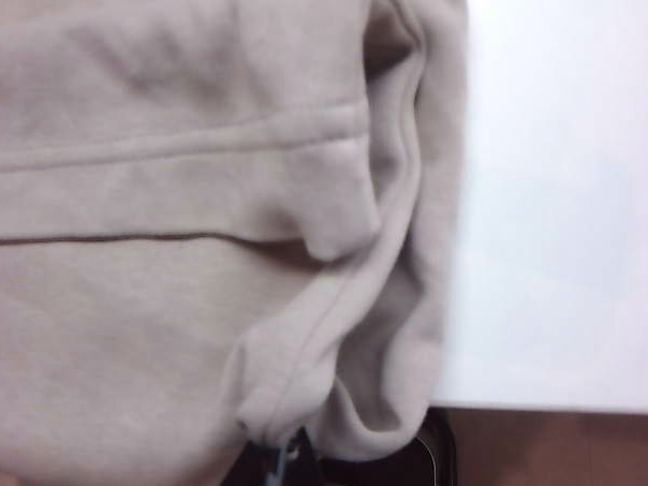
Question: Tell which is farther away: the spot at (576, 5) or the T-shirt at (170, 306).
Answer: the T-shirt at (170, 306)

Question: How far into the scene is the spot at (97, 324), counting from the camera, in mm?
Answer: 135 mm

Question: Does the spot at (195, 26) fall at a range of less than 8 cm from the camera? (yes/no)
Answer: no

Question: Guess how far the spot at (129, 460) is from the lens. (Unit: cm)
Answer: 12.4 cm

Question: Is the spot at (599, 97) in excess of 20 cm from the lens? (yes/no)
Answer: no

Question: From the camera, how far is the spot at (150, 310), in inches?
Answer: 5.1 in

